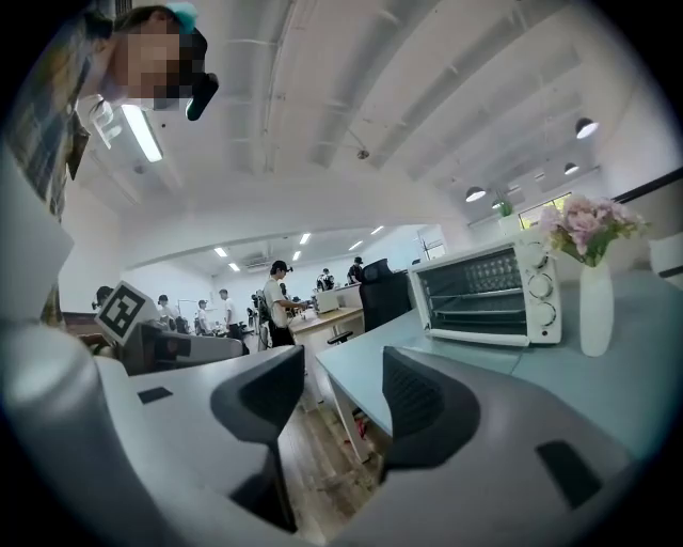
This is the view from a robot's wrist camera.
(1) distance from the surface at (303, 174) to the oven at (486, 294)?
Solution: ~3.51 m
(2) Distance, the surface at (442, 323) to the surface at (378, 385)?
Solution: ~0.33 m
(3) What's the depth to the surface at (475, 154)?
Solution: ~2.67 m
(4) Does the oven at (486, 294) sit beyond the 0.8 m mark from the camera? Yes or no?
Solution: no
